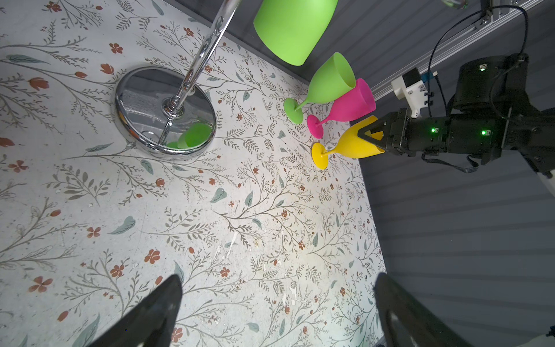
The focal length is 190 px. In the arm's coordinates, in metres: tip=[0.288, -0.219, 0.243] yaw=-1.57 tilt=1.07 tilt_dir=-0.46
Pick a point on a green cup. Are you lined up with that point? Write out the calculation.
Green cup: pixel (291, 23)
Where the gripper would land if lowered straight down: (164, 279)
Gap right in the picture ≈ 0.031 m
Gap up in the picture ≈ 0.248 m
Picture right, in the arm's axes = (cos(yaw), sin(yaw)) = (cos(-1.57), sin(-1.57)) = (0.001, -1.000)
Picture up, in the arm's axes = (-sin(yaw), cos(yaw)) = (1.000, 0.001)
Move = gap right × picture right + gap up × picture up = 0.031 × (0.001, -1.000) + 0.248 × (1.000, 0.001) = (0.248, -0.031) m
New position = tip + move = (0.288, -0.219) + (0.248, -0.031) = (0.536, -0.250) m
Distance to move = √(0.248² + (-0.031)²) = 0.250 m
Lined up (within 0.02 m)? 0.250 ≥ 0.02, so no
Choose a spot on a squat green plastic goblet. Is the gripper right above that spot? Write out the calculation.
Squat green plastic goblet: pixel (332, 82)
Where the gripper would land if lowered straight down: (164, 279)
Gap right in the picture ≈ 0.217 m
Gap up in the picture ≈ 0.351 m
Picture right, in the arm's axes = (cos(yaw), sin(yaw)) = (cos(-1.57), sin(-1.57)) = (0.001, -1.000)
Picture up, in the arm's axes = (-sin(yaw), cos(yaw)) = (1.000, 0.001)
Move = gap right × picture right + gap up × picture up = 0.217 × (0.001, -1.000) + 0.351 × (1.000, 0.001) = (0.351, -0.217) m
New position = tip + move = (0.288, -0.219) + (0.351, -0.217) = (0.639, -0.436) m
Distance to move = √(0.351² + (-0.217)²) = 0.413 m
Lined up (within 0.02 m)? 0.413 ≥ 0.02, so no
